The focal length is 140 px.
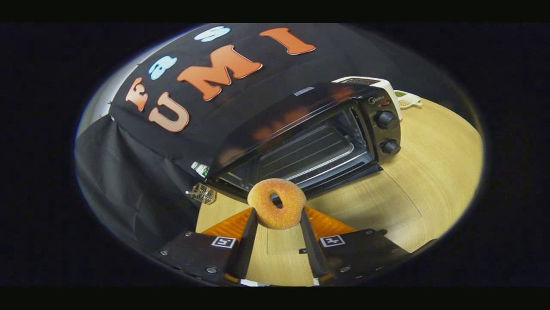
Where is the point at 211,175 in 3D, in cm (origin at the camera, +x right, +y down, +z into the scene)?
(-12.9, 3.1, 24.9)

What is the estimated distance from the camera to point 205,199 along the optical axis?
0.602 meters

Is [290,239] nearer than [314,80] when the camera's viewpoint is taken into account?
Yes

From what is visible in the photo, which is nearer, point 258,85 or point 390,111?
point 390,111

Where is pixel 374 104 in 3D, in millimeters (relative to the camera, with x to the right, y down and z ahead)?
(136, -91, 149)

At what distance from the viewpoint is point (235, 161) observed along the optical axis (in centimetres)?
22.9

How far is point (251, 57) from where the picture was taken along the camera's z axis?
0.487 meters

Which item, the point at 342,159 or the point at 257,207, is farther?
the point at 342,159

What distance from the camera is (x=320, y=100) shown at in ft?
0.711

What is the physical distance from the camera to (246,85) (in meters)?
0.615

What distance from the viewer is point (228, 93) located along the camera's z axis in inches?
25.16

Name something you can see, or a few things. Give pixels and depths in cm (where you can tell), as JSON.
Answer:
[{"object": "black toaster oven", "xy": [309, 133], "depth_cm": 38.5}, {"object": "black cloth wall", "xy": [129, 172]}, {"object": "white appliance", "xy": [378, 84], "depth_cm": 23.4}, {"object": "sugared doughnut", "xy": [276, 203]}, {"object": "small white dish", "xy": [407, 100]}, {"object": "oven door", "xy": [343, 178], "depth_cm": 26.4}]

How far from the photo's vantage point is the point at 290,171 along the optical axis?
31.8cm

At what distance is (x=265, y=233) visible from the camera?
0.311m

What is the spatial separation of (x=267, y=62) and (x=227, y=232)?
74.9cm

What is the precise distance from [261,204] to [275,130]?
0.446ft

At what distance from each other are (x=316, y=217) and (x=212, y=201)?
599 mm

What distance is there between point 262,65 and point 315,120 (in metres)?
0.600
